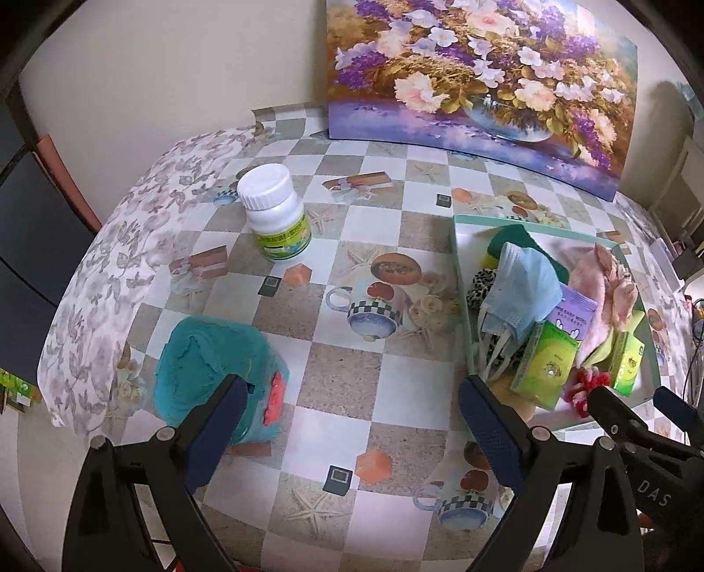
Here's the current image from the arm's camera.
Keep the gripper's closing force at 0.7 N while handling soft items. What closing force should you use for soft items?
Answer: I should use a closing force of 0.7 N.
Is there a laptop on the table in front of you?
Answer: No, there isn't.
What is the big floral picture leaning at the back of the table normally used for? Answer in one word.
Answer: Decoration
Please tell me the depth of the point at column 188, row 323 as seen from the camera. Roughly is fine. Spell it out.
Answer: seventeen centimetres
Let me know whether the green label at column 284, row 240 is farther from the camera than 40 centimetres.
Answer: no
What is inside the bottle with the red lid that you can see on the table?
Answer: The bottle's lid is white, not red.
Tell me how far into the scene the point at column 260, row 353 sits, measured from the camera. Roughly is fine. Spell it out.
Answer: sixteen centimetres
